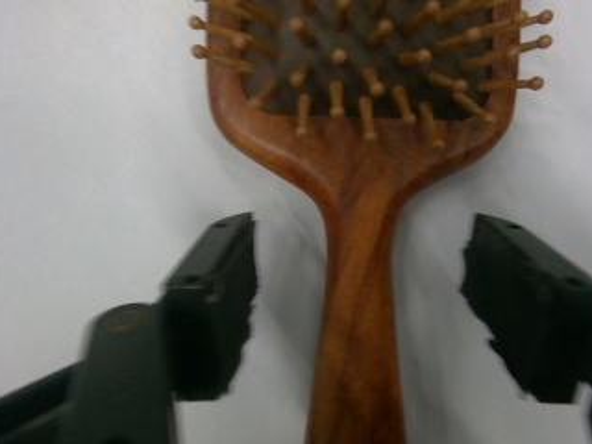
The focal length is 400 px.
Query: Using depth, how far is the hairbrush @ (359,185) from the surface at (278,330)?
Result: About 5.0 centimeters.
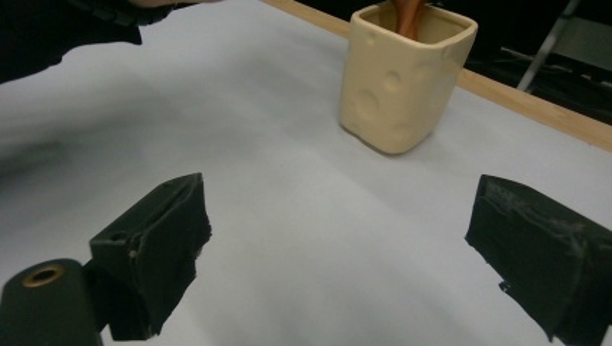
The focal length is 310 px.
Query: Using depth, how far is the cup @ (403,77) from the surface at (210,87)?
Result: About 23.2 centimeters.
